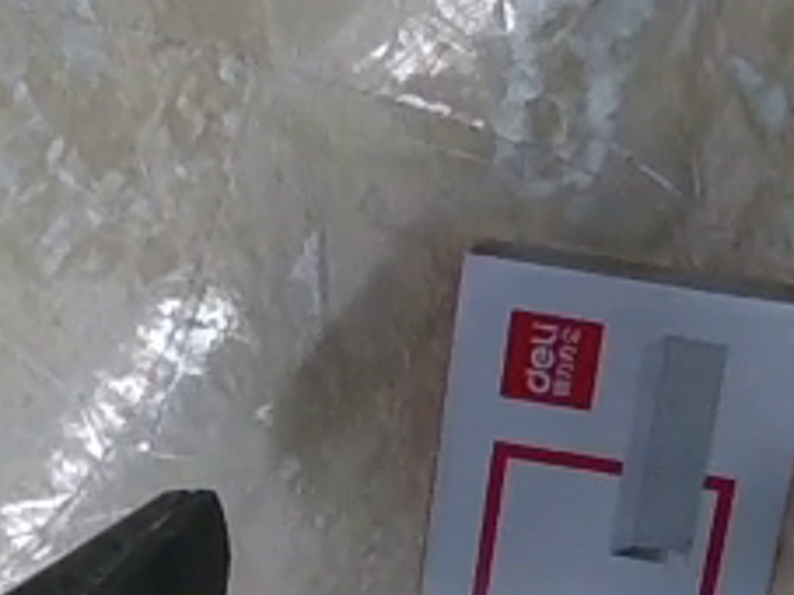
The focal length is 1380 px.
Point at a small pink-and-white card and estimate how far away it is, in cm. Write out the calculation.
Location: (620, 540)
Edge pixels: (431, 524), (771, 571)
Size in pixels = sqrt((771 - 431)^2 + (571 - 524)^2) = 343 px
True size ≈ 3.8 cm
Depth = focal length * true size / size in pixels = 1380 * 3.8 / 343 = 15.3 cm
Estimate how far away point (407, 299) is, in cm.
16.0
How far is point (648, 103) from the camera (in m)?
0.15
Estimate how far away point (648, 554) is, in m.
0.15
